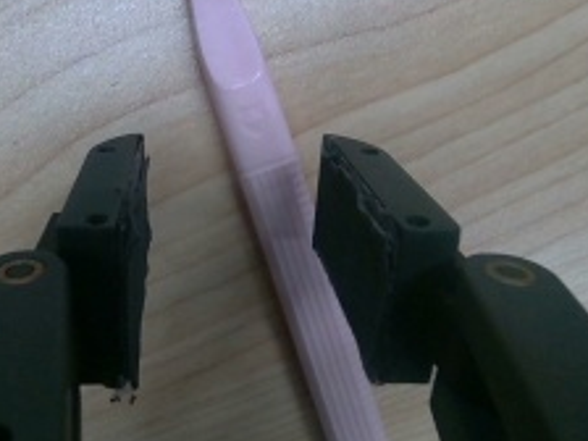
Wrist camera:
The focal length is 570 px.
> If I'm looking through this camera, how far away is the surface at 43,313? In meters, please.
0.063 m
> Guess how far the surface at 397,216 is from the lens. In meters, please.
0.079 m
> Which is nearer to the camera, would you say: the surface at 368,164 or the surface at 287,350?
the surface at 368,164
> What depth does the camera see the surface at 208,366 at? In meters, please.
0.126 m
